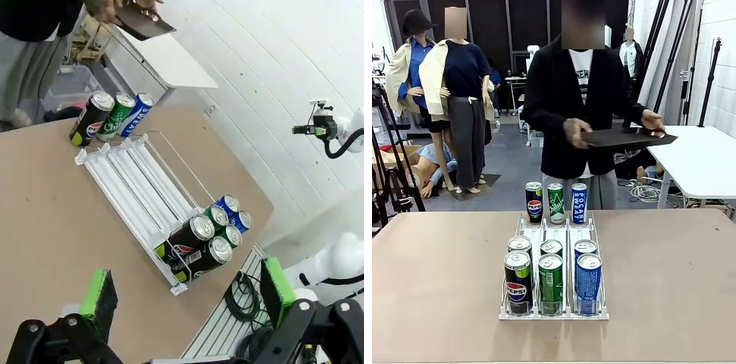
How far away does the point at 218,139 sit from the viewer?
1130 millimetres

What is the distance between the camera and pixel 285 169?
6.545ft

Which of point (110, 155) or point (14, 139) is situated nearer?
point (14, 139)

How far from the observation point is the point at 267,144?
201.3 cm

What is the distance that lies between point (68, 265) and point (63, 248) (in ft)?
0.11

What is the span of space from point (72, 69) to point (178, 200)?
5.777 feet

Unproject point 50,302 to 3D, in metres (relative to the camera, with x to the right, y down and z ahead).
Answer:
(-0.222, 0.200, 0.393)

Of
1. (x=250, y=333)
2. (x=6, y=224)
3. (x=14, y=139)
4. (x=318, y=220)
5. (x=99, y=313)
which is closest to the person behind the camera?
(x=99, y=313)

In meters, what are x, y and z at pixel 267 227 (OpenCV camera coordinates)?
(0.716, 0.383, 2.197)

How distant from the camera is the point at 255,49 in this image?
1826mm

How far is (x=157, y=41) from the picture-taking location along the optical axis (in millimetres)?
1431

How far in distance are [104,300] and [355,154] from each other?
6.569 ft

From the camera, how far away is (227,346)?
0.74 metres

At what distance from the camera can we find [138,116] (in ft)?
2.31

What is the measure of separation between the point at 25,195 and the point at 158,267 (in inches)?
12.41

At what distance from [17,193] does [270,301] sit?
1.616ft

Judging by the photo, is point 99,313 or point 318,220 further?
point 318,220

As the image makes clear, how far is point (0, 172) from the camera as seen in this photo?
0.46m

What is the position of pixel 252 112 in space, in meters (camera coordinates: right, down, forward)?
(0.527, -0.527, 1.993)

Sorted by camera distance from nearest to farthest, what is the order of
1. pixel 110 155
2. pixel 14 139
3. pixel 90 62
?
pixel 14 139 → pixel 110 155 → pixel 90 62

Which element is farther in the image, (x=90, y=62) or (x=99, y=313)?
(x=90, y=62)

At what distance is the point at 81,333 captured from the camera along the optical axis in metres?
0.09

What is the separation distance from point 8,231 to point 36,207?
7.8cm
